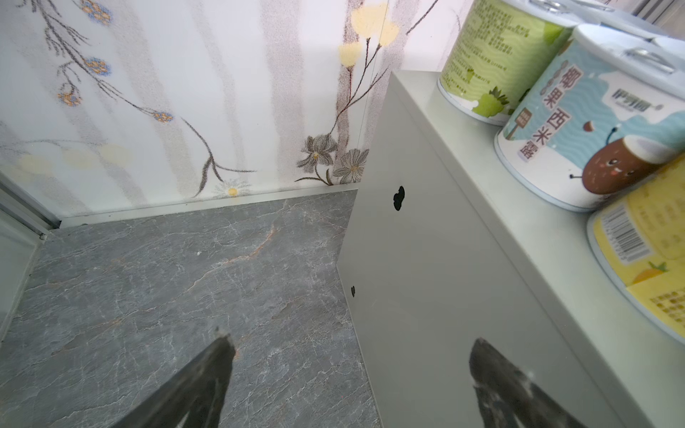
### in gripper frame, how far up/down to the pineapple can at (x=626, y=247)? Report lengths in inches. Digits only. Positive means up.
+1.0

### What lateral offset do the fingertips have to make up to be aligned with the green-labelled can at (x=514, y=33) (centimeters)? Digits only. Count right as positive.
+9.8

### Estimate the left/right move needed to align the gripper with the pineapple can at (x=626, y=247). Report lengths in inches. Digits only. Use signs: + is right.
+5.0

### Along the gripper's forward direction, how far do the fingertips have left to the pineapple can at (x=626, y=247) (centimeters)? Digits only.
2.7

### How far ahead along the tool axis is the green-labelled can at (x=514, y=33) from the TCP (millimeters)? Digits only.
105

